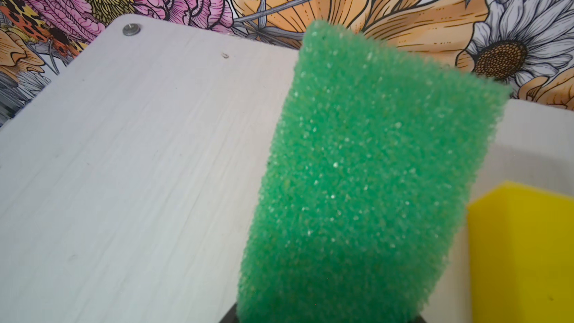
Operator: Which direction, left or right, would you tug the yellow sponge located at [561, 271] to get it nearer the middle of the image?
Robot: left
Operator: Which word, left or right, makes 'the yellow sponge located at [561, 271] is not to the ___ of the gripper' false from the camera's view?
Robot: right
